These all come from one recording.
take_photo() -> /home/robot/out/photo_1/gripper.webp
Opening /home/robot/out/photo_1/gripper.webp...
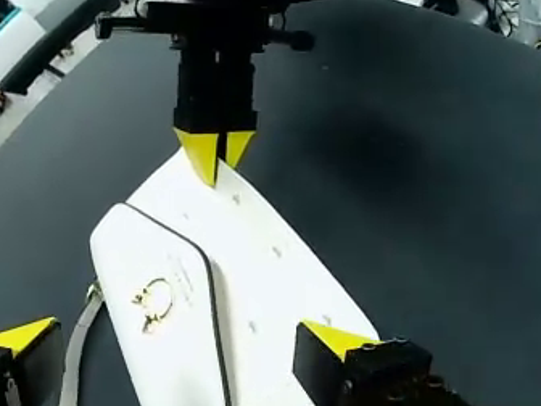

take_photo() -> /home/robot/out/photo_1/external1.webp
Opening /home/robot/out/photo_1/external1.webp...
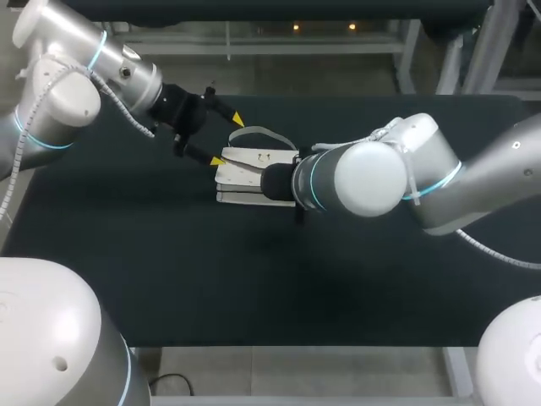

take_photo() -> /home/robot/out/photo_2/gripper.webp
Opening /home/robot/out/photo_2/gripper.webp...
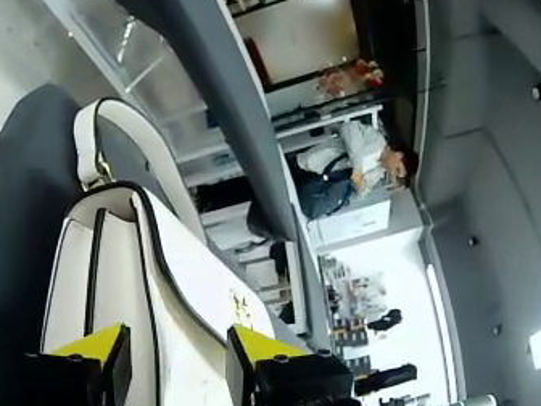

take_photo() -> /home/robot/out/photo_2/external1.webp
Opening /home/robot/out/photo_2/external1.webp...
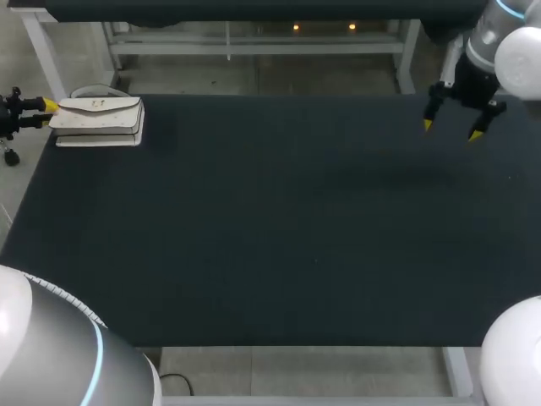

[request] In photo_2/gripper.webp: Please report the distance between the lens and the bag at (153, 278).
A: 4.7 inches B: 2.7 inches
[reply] A
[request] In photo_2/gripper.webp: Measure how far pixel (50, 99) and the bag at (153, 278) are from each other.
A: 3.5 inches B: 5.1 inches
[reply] B
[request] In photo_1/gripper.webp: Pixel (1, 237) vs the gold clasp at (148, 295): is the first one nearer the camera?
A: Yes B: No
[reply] B
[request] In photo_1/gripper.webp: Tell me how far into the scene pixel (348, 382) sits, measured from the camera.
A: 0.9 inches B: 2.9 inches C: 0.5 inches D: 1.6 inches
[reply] B
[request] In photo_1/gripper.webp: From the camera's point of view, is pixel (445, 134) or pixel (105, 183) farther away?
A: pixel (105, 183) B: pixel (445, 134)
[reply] A
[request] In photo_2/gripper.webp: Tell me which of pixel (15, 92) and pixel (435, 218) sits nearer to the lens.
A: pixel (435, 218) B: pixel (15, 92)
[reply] B
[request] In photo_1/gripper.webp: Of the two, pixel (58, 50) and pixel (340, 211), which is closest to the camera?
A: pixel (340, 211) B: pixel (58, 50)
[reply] A
